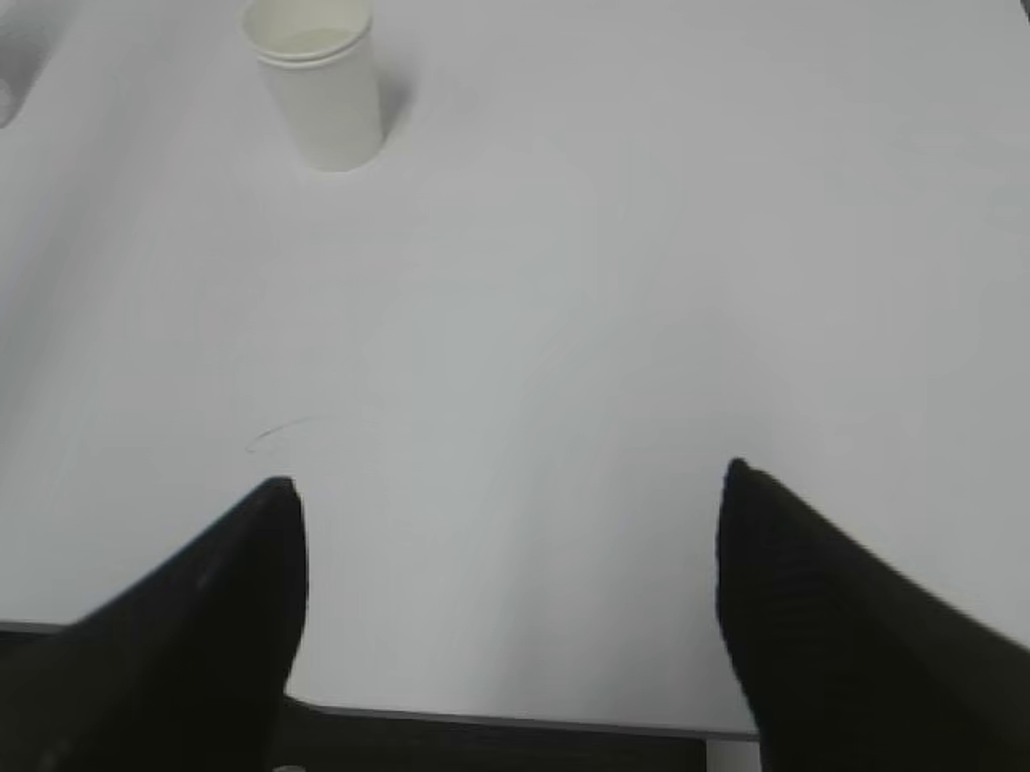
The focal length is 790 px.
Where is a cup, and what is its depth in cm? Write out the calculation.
Location: (316, 89)
Edge pixels: (270, 88), (375, 79)
Span in the image = √((375 − 270)² + (88 − 79)²) = 105 px
Real span ≈ 6.0 cm
Depth = focal length × real span / span in the image = 790 × 6.0 / 105 = 45.1 cm
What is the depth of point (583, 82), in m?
0.526
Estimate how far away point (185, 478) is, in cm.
37.8
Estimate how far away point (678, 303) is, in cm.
42.1
